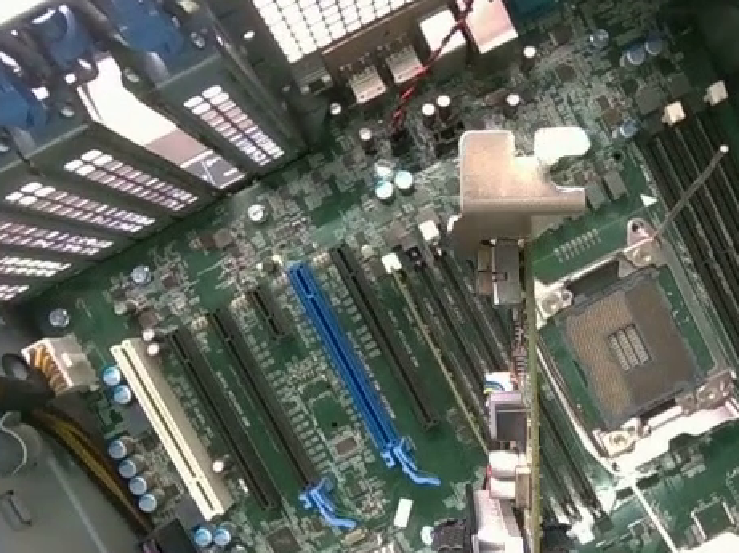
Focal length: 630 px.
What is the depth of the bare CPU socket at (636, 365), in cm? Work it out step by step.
True size: about 5.7 cm
Edges: (604, 293), (655, 406)
Apparent size = sqrt((655 - 604)^2 + (406 - 293)^2) = 124 px
Distance = focal length * true size / apparent size = 630 * 5.7 / 124 = 29.0 cm
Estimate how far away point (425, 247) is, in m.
0.28
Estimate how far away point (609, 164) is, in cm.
28.3
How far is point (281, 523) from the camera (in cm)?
29.0
